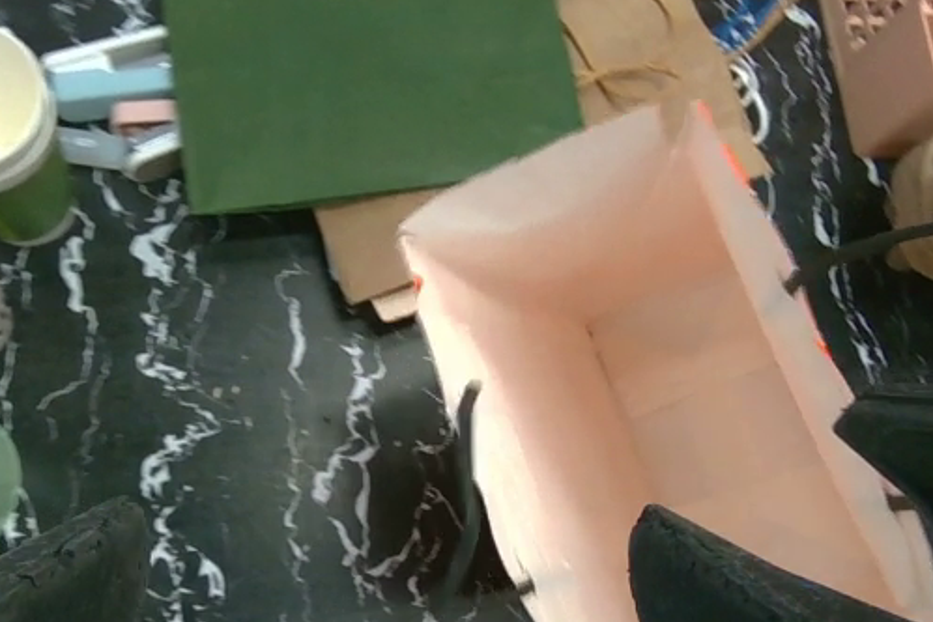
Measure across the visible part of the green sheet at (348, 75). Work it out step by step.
Physical span: about 26.3 cm
Edge pixels: (175, 90), (567, 58)
Apparent span = sqrt((567 - 175)^2 + (90 - 58)^2) = 393 px
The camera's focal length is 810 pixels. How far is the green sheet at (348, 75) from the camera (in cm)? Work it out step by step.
Depth = focal length * physical span / apparent span = 810 * 26.3 / 393 = 54.2 cm
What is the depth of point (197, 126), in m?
0.520
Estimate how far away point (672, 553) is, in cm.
12.7
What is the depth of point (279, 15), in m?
0.544
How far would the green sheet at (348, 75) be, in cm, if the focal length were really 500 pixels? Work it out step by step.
Depth = focal length * physical span / apparent span = 500 * 26.3 / 393 = 33.5 cm
